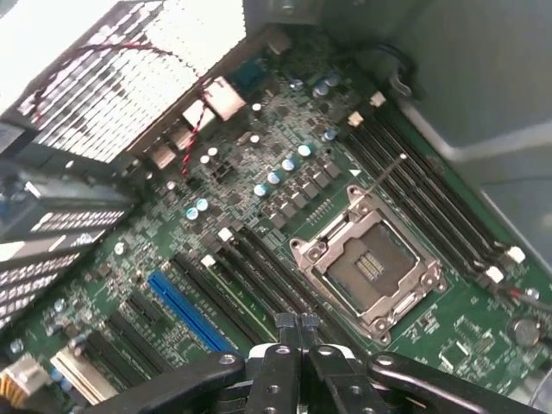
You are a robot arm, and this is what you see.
which of the surface at (394, 221) and the surface at (448, 101) does the camera see from farther away
surface at (394, 221)
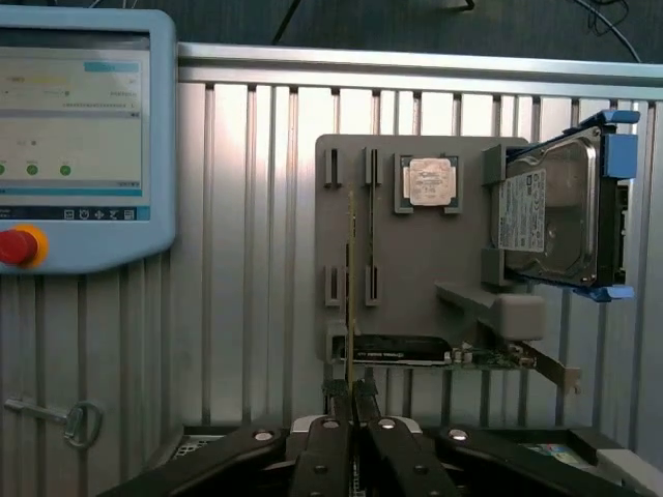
which of the surface at (400, 433) and the surface at (472, 396) does the camera see from farther away
surface at (472, 396)
